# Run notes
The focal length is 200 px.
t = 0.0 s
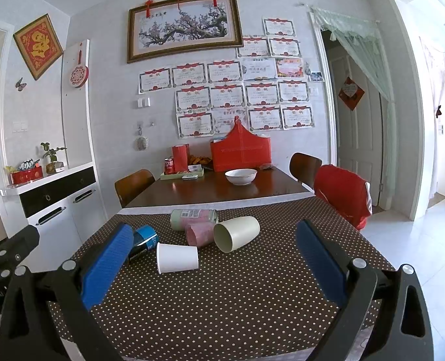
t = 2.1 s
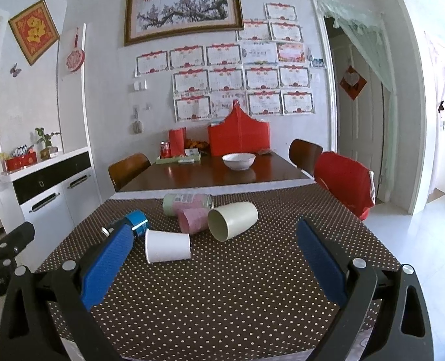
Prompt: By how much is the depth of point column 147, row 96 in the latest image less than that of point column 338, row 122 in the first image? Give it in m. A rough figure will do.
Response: 0.88

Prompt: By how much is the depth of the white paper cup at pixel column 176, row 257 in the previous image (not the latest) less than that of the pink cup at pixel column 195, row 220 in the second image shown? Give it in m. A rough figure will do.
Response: 0.07

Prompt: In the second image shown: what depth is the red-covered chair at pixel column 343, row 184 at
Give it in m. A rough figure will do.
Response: 0.70

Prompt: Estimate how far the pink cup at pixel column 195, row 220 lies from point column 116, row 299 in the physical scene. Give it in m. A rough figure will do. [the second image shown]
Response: 0.25

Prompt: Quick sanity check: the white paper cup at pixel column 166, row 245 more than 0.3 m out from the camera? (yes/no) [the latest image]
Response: yes

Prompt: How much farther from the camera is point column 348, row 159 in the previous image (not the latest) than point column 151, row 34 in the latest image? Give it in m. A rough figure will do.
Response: 1.07

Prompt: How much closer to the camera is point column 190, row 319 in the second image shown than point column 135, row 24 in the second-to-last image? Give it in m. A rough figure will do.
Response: 0.99

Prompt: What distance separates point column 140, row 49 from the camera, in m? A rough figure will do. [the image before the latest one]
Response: 1.32

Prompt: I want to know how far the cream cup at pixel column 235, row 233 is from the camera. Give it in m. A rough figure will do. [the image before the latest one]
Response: 0.46

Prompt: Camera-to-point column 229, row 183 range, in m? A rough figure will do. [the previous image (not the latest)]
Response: 1.11

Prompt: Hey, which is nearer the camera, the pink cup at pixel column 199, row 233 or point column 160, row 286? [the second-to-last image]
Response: point column 160, row 286

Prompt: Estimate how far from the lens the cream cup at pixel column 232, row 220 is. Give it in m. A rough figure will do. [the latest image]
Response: 0.43

